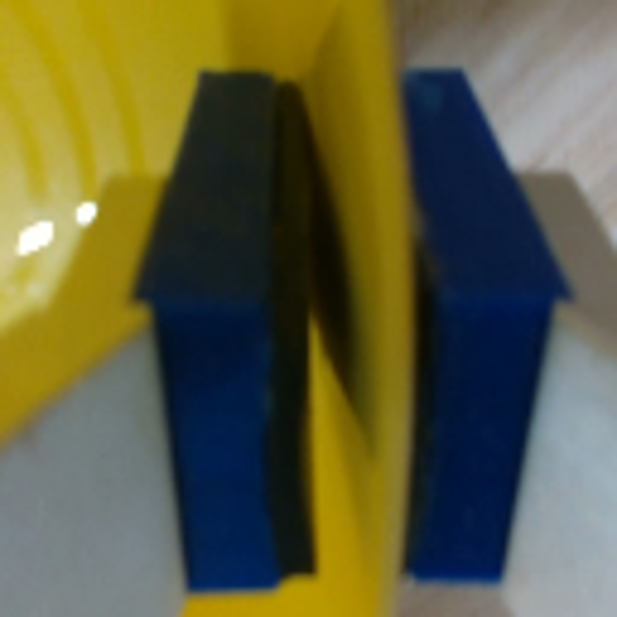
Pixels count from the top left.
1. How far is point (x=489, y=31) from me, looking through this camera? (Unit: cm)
10.3 centimeters.
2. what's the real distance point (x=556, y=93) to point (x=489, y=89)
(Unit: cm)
1.2 centimeters.
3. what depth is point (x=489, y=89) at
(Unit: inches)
4.2 inches.
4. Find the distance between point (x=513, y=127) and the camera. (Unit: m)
0.109 meters.
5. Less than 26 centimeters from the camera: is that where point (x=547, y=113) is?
Yes.
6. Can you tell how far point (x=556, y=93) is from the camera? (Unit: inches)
4.2 inches.
